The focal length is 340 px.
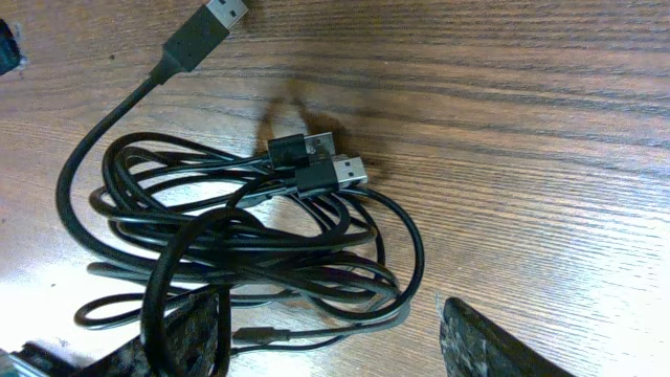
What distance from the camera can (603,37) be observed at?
0.102 metres

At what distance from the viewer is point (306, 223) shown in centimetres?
17.7

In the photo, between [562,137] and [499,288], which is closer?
[562,137]

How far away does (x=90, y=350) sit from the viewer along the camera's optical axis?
1.220 ft

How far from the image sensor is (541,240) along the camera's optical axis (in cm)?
13.0

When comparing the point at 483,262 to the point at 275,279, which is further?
the point at 483,262

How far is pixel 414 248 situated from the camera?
155mm

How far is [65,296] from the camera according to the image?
1.139 ft

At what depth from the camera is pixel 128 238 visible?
12.1cm

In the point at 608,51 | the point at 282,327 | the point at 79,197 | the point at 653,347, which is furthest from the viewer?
the point at 79,197

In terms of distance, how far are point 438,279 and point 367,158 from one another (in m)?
0.064

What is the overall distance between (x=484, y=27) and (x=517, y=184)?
0.188 ft

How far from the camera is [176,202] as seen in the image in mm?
213

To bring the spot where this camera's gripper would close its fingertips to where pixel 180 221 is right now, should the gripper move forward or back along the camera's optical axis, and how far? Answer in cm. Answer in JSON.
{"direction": "forward", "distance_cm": 1.8}

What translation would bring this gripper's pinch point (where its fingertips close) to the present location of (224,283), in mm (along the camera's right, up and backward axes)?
(-34, 4, -14)

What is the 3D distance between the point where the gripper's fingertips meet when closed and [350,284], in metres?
0.027

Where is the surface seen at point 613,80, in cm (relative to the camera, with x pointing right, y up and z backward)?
(8.7, 3.3, -10.4)

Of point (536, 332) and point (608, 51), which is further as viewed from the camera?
point (536, 332)

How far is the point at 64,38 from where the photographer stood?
205mm

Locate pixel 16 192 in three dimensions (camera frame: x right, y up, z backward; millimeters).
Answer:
(-290, -4, -309)

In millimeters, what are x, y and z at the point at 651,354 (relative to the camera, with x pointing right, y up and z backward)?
(121, -63, -128)

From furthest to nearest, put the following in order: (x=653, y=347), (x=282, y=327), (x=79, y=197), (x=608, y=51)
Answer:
(x=79, y=197) > (x=282, y=327) > (x=653, y=347) > (x=608, y=51)

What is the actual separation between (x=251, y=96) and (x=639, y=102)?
0.481ft

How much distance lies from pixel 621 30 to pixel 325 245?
112 mm

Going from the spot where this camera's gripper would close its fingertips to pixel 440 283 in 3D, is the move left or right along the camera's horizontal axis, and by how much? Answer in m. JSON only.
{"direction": "right", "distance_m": 0.050}

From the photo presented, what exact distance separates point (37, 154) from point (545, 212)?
0.349 m

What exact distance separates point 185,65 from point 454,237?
13.2cm
